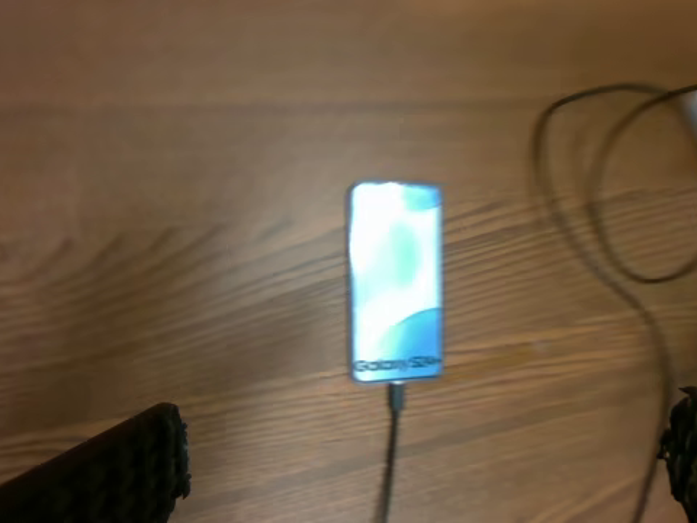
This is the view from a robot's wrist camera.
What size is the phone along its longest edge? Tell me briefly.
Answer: Best guess, 0.159 meters.
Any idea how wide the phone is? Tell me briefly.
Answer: Close to 0.076 meters.
